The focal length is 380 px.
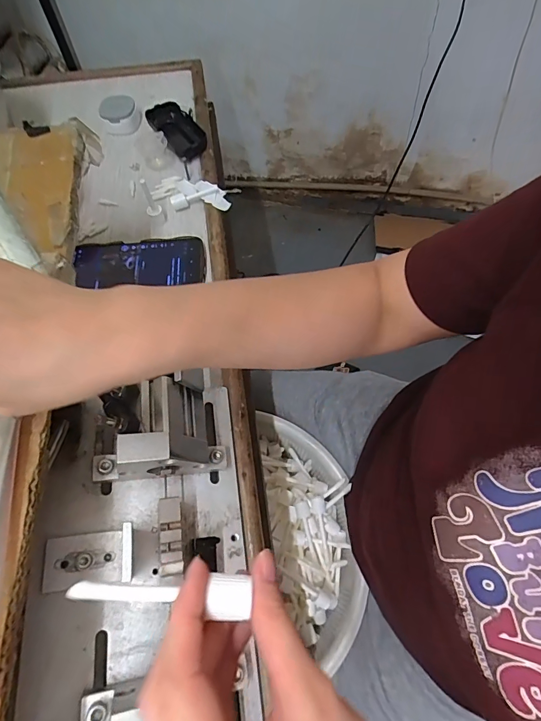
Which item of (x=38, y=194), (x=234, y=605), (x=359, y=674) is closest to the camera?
(x=234, y=605)

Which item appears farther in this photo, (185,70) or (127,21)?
(127,21)

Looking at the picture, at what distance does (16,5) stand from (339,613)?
1.573m

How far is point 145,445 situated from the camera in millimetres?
275

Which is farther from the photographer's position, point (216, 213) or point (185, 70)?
point (185, 70)

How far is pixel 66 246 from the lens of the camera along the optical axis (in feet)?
1.007

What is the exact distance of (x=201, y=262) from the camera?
47.0 centimetres

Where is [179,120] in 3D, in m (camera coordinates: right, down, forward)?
(-0.140, -0.370, 0.590)

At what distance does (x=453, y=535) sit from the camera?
0.225 m

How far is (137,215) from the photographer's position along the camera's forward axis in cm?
51.7

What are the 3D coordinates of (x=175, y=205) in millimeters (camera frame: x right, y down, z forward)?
(-128, -209, 519)

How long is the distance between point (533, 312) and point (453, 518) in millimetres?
124

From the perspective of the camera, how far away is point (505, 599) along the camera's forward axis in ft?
0.665

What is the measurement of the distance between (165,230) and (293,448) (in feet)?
1.171

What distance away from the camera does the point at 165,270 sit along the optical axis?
0.467m

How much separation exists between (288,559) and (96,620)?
279 millimetres

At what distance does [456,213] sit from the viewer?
1509mm

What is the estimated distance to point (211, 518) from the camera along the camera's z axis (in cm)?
33.1

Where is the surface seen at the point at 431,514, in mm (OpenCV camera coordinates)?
(102, 97, 243)

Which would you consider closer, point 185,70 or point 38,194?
point 38,194

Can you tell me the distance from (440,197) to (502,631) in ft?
5.094

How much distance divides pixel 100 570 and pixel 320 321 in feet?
0.803

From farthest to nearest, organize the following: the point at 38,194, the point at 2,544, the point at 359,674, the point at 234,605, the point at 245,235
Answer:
1. the point at 245,235
2. the point at 359,674
3. the point at 38,194
4. the point at 2,544
5. the point at 234,605
